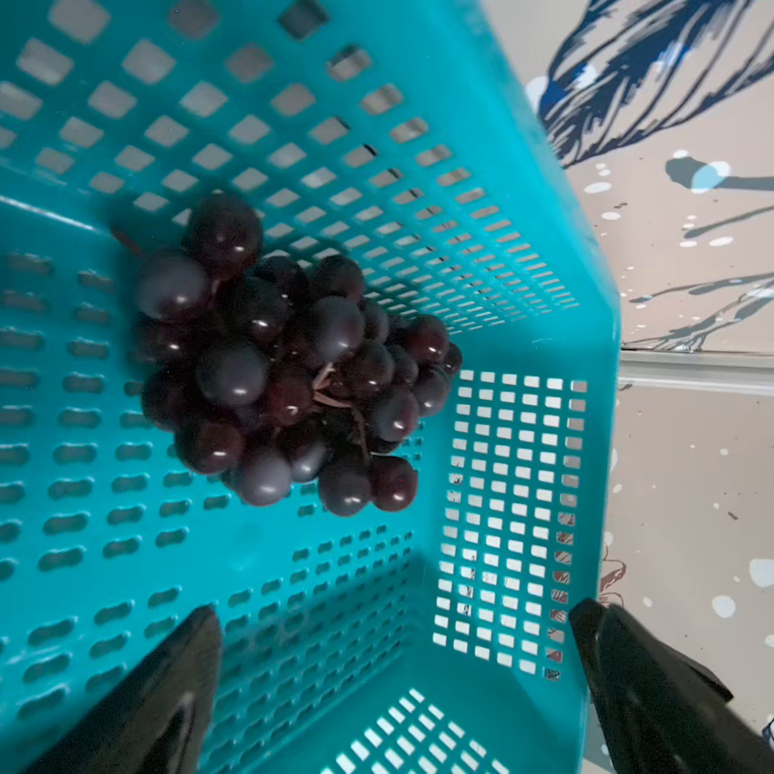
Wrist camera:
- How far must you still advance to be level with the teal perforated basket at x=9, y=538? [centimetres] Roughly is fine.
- 2cm.
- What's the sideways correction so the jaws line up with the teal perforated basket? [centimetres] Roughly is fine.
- Left by 10cm.
